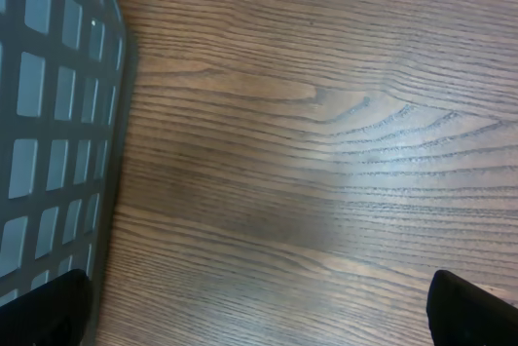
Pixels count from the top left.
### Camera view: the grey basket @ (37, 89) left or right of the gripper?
Left.

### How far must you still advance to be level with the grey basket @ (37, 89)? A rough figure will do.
3 in.

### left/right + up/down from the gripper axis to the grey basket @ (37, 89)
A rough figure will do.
Left by 4 in / up by 2 in.

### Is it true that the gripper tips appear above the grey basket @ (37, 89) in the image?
No.

